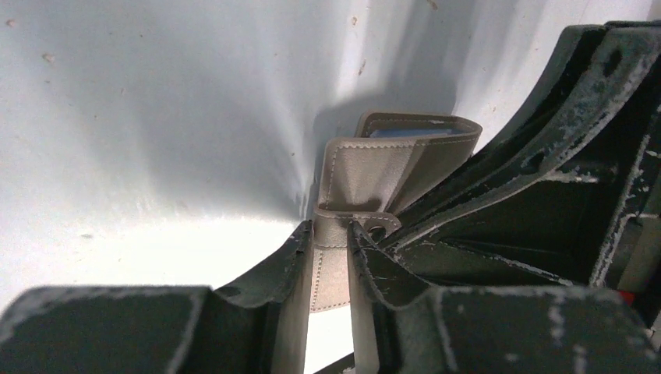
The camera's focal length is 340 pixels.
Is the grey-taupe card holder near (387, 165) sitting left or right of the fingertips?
Right
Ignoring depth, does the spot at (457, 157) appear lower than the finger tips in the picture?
No
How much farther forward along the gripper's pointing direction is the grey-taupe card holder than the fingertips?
1.9 centimeters
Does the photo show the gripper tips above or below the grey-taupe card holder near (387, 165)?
Below
